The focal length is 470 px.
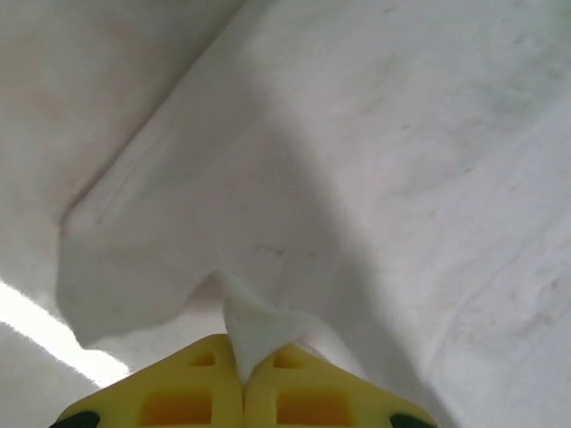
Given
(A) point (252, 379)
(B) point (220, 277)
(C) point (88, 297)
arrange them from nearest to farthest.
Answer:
(A) point (252, 379), (C) point (88, 297), (B) point (220, 277)

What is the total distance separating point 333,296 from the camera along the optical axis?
247mm

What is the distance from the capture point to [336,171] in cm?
22.4

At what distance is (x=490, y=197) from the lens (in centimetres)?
27.5

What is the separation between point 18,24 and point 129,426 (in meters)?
0.15

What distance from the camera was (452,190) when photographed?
0.856 feet

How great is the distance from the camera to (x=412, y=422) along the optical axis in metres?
0.07

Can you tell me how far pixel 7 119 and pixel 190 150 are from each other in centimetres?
6.9

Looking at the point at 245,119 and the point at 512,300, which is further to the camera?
the point at 512,300

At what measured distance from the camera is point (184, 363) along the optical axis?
80 millimetres

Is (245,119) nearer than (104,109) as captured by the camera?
No

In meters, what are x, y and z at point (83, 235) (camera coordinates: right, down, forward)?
(-0.081, 0.009, 0.182)

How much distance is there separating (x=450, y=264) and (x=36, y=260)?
216 millimetres

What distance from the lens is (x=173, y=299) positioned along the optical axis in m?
0.21

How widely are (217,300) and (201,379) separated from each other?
0.15 m

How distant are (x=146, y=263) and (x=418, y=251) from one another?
146 millimetres

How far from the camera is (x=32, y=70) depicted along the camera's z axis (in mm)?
158

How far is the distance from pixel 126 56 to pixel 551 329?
0.32 meters

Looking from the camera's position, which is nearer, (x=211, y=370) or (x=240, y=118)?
(x=211, y=370)

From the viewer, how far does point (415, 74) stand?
0.750 ft

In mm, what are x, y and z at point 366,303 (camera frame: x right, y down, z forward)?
(43, 48, 257)

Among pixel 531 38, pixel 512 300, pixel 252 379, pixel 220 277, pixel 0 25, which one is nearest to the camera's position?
pixel 252 379

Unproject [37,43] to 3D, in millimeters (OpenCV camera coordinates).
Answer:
(-88, -61, 156)
